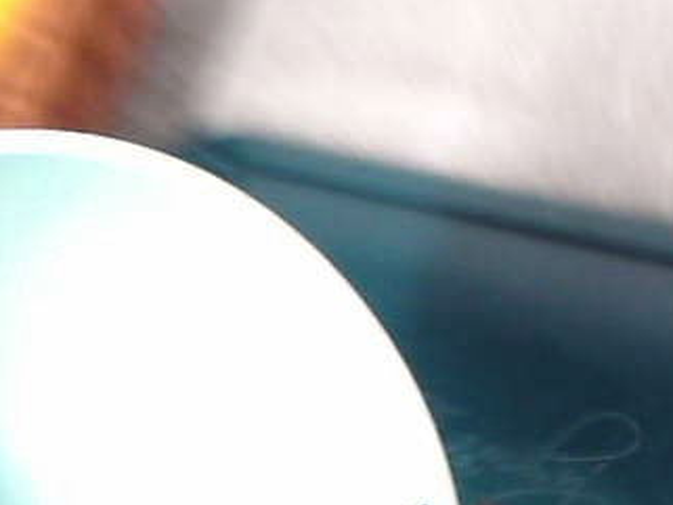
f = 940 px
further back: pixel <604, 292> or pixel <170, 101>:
pixel <170, 101>
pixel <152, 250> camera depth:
6.2 inches
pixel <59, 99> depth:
12.8 inches
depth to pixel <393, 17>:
12.4 inches
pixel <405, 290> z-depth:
11.0 inches
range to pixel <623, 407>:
9.6 inches
